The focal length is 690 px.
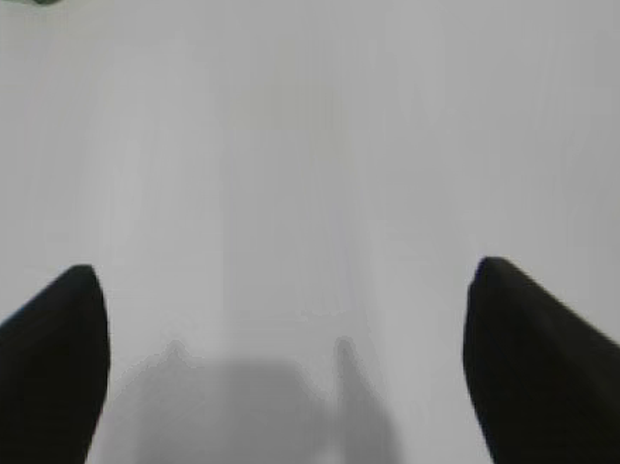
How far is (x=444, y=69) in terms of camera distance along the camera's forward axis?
1.206ft

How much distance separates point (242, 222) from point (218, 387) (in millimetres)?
76

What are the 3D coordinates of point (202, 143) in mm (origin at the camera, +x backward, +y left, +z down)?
(-339, 53, -44)

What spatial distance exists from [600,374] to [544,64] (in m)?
0.319

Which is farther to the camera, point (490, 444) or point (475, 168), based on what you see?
point (475, 168)

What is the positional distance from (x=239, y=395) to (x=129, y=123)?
14.9 cm

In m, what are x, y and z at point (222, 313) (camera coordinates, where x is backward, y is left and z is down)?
(-0.296, 0.037, 0.034)

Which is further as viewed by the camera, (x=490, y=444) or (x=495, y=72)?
(x=495, y=72)

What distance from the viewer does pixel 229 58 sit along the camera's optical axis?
1.209ft

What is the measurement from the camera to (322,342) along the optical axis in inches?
11.46

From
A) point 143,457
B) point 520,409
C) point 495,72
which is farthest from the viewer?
point 495,72

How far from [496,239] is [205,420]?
14.9 centimetres

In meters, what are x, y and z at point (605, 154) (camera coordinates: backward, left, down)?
(-0.342, -0.145, -0.038)

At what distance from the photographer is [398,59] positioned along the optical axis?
0.370 metres

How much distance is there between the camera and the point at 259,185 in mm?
328

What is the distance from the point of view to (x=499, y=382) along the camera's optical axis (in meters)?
0.108

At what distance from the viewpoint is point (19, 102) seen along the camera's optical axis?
0.350 meters

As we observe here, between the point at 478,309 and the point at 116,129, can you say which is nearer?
the point at 478,309

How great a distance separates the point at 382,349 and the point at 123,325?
0.107m

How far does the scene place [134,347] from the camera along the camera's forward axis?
287 millimetres

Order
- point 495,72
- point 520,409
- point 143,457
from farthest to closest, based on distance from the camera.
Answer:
point 495,72, point 143,457, point 520,409

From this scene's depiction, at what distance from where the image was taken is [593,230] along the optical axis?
12.64 inches
